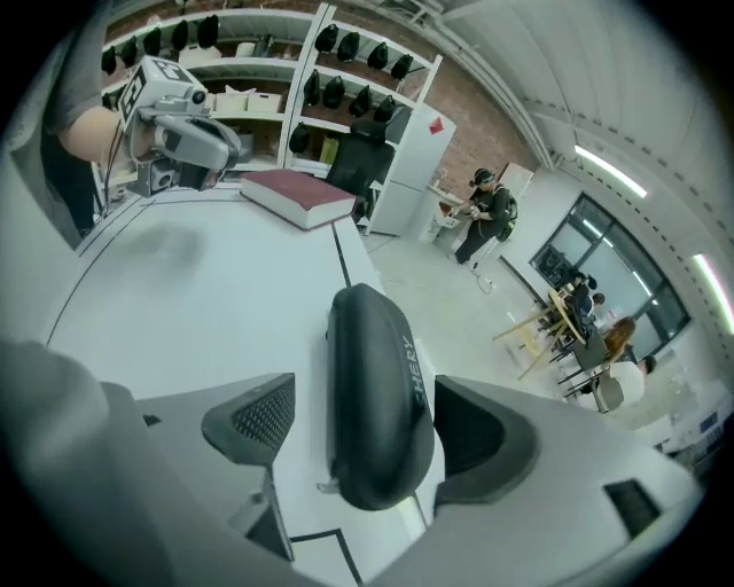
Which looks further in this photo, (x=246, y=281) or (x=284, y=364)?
(x=246, y=281)

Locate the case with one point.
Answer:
(374, 396)

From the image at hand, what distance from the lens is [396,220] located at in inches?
84.11

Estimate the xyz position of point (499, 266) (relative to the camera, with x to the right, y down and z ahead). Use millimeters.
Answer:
(2967, -528, 3320)

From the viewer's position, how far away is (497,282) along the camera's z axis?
2615 millimetres

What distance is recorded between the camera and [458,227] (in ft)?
8.035

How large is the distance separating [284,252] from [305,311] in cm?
10.5

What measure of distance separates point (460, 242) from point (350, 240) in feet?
9.396

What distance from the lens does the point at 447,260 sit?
242.2cm

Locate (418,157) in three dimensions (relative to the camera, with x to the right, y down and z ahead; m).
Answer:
(0.531, -1.384, 1.513)

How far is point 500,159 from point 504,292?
2.453m

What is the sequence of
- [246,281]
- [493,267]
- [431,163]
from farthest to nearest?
[493,267], [431,163], [246,281]

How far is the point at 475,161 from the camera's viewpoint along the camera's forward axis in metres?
2.219

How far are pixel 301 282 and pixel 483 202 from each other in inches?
92.75

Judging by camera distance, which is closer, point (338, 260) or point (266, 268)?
point (266, 268)

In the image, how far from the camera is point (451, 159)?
2.146m

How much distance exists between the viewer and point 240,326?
0.146 metres

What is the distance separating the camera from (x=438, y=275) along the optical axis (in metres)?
2.024
